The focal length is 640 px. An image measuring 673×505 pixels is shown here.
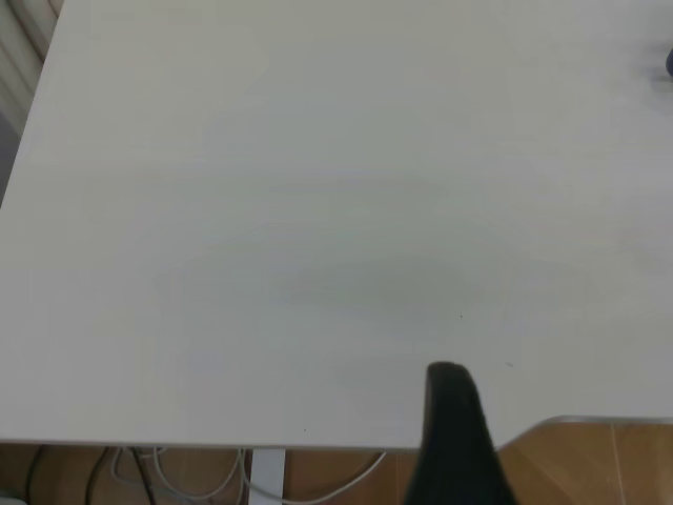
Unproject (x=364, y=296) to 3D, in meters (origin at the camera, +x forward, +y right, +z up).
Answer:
(0.507, 0.016, -0.029)

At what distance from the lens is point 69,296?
0.519m

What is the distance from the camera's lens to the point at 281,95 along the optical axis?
593 mm

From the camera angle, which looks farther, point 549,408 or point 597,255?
point 597,255

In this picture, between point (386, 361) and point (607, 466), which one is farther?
point (607, 466)

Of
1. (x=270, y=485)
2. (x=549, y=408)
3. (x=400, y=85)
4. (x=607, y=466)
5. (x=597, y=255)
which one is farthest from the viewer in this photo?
(x=270, y=485)

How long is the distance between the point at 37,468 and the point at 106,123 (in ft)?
4.482

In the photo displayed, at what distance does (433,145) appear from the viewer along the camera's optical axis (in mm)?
562

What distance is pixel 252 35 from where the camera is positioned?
2.050ft

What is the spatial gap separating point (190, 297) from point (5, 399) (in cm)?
15.3

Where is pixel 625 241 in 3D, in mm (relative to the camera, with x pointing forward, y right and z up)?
(515, 223, 15)

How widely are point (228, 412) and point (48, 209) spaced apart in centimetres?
24.1

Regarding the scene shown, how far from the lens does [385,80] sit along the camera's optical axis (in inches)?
23.40

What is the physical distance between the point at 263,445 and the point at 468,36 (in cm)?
41.3

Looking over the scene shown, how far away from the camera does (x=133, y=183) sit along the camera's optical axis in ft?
1.839

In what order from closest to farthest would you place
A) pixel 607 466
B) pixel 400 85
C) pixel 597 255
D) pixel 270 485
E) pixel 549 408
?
pixel 549 408 → pixel 597 255 → pixel 400 85 → pixel 607 466 → pixel 270 485

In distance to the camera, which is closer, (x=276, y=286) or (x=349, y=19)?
(x=276, y=286)

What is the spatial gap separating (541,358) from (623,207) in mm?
149

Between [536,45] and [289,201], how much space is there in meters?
0.275

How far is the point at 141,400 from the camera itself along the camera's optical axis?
0.481 meters

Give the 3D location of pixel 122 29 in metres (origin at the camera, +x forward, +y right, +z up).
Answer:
(0.637, -0.217, 0.226)

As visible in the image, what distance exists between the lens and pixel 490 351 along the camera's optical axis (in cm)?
48.4

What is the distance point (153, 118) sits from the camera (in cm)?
58.9
